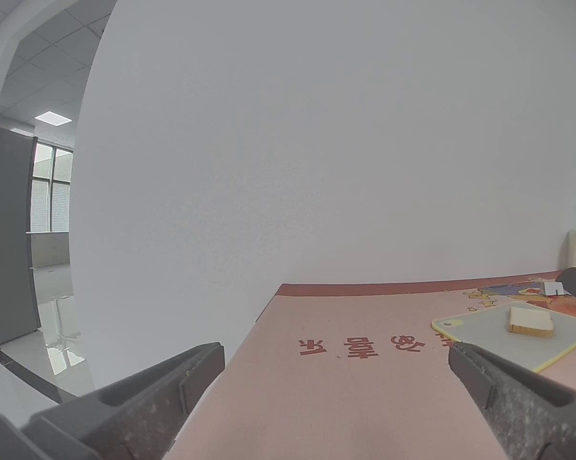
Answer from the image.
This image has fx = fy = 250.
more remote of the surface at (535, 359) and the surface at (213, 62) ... the surface at (213, 62)
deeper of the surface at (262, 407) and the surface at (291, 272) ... the surface at (291, 272)
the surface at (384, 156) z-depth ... 26 in
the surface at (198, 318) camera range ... 29 in
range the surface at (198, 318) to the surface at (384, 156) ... 29 in
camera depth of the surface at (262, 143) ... 27 in
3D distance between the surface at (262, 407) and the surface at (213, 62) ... 35 in
